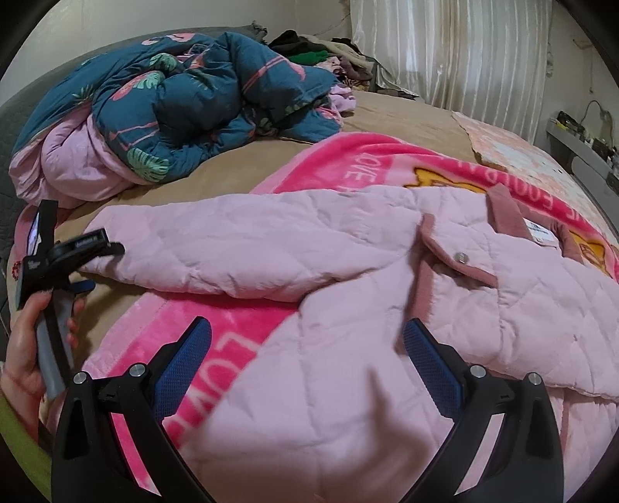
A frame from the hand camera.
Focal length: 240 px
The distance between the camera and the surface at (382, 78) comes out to 1805 mm.
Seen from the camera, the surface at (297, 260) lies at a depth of 210 mm.
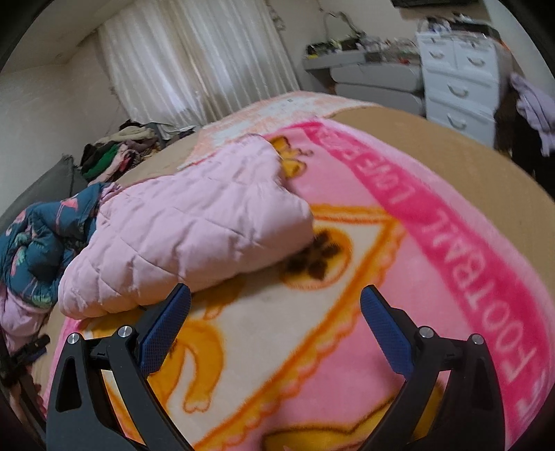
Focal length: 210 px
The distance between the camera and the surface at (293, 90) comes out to 2262 mm.
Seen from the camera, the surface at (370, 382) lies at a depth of 127 mm.
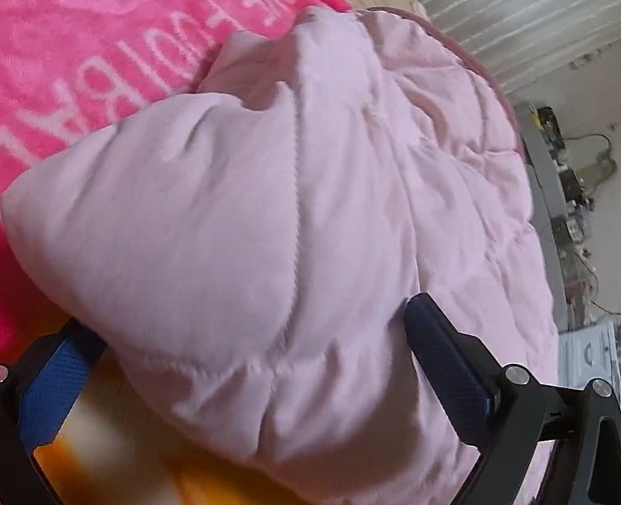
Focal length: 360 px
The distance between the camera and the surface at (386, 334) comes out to 102 mm.
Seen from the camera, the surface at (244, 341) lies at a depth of 73 mm.
